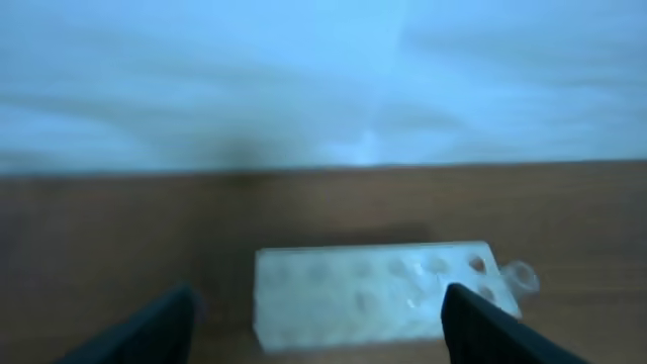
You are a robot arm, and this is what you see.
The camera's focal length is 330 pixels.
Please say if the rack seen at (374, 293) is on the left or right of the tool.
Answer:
Going by the photo, right.
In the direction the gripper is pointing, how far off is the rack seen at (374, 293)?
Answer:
10.5 cm from the fingertips.
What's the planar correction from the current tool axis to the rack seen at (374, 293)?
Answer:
Move the gripper 3.4 cm to the right and 10.0 cm down.
